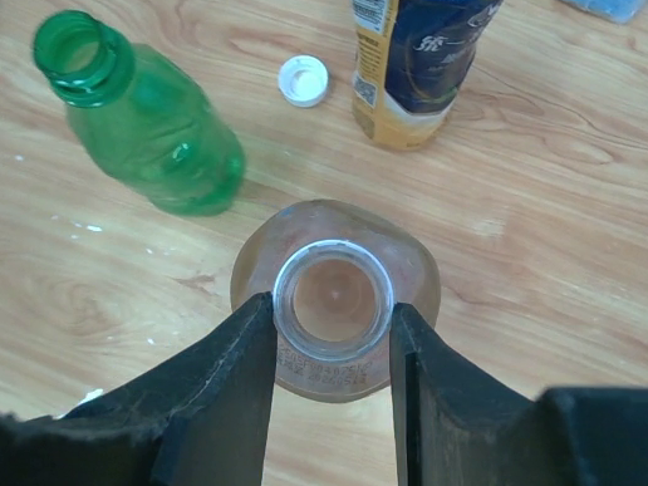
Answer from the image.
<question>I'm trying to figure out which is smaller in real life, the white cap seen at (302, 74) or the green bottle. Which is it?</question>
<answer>the white cap</answer>
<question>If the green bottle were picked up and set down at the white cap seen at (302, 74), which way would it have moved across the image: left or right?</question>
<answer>right</answer>
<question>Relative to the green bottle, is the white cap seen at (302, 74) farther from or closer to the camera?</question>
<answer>farther</answer>
